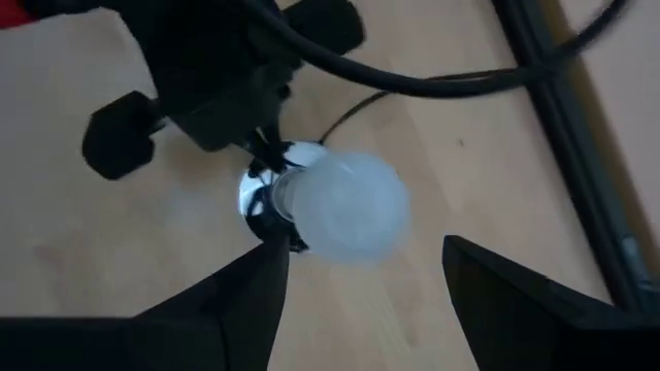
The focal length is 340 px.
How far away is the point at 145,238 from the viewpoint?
0.281 m

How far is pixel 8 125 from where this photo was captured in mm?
270

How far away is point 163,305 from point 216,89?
0.105 metres

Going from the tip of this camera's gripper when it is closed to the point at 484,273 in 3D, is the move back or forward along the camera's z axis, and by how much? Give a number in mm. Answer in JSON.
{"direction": "back", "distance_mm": 29}

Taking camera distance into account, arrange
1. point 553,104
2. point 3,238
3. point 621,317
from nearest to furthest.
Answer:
point 621,317, point 3,238, point 553,104

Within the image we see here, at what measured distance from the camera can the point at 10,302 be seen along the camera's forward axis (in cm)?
26.6

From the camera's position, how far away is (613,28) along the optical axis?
34.2 centimetres

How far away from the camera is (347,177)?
15.9 centimetres

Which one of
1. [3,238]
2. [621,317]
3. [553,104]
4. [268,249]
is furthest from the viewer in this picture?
[553,104]

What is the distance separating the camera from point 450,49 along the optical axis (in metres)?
0.321

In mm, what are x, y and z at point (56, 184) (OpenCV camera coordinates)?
(-228, -2, 273)

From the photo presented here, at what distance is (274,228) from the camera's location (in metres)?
0.287

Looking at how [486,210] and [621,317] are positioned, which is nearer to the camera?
[621,317]

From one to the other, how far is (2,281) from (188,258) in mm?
143

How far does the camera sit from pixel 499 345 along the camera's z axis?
0.246 feet

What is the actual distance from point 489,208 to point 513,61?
14.9 cm

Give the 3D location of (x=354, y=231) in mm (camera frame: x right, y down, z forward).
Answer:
(10, 21, 158)

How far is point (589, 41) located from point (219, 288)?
0.424 metres

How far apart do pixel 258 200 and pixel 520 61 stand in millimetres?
288

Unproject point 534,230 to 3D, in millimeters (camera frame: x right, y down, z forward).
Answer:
(200, 43, 328)

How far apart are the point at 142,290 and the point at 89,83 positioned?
0.179 metres

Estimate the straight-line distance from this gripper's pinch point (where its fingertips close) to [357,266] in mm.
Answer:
203

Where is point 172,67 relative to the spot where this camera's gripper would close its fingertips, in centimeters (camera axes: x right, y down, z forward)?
(-8.2, -7.2, 4.0)

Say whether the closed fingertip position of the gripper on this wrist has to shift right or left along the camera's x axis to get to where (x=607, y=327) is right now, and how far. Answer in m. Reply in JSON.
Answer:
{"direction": "right", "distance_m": 0.032}

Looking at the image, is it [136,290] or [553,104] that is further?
[553,104]

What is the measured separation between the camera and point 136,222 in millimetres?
280

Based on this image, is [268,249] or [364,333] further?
[364,333]
